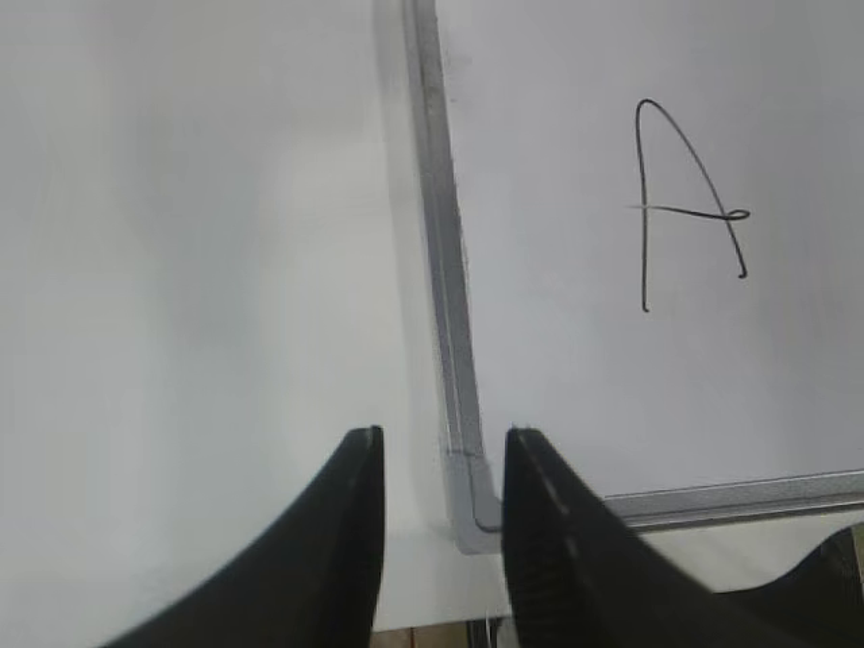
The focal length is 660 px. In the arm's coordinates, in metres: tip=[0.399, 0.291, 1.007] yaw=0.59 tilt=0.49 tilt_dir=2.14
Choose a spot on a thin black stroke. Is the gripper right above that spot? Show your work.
Thin black stroke: at (736, 215)
Spot straight below the gripper: (435, 424)
Gap right in the image ≈ 0.149 m
Gap up in the image ≈ 0.104 m
Image right, in the arm's axes = (cos(yaw), sin(yaw)) = (cos(0.59), sin(0.59)) = (0.831, 0.556)
Image up, in the arm's axes = (-sin(yaw), cos(yaw)) = (-0.556, 0.831)
Move = gap right × image right + gap up × image up = 0.149 × (0.831, 0.556) + 0.104 × (-0.556, 0.831) = (0.066, 0.169) m
Target = tip + move = (0.399, 0.291) + (0.066, 0.169) = (0.465, 0.460) m
Length of the move = √(0.066² + 0.169²) = 0.181 m
Lined up (within 0.02 m)? 0.181 ≥ 0.02, so no
